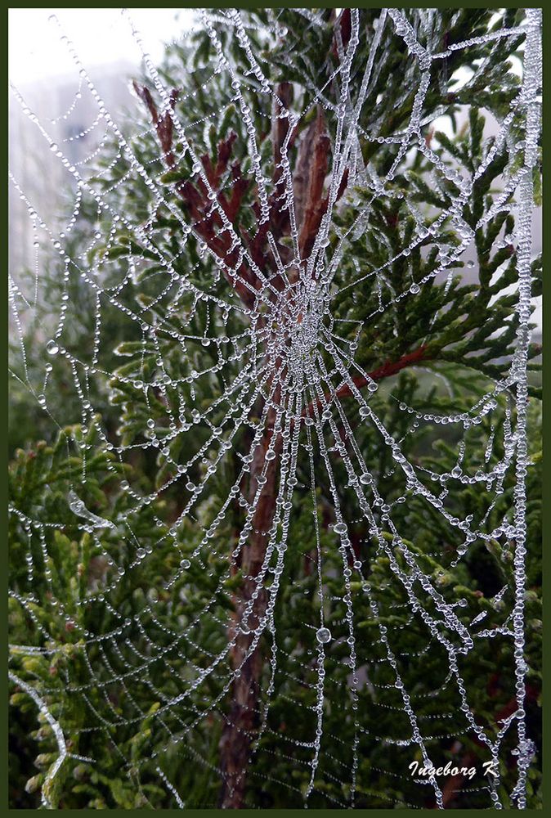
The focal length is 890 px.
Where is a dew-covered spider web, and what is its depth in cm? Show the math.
Pixel: (278, 415)
Edges: (249, 805), (306, 9)
Apparent size = √((306 − 249)² + (805 − 9)²) = 798 px
Physical size ≈ 23.0 cm
Distance from the camera = focal length × physical size ÷ apparent size = 890 × 23.0 ÷ 798 = 25.7 cm
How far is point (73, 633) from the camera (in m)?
0.26
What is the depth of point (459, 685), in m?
0.24
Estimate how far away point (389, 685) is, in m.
0.25
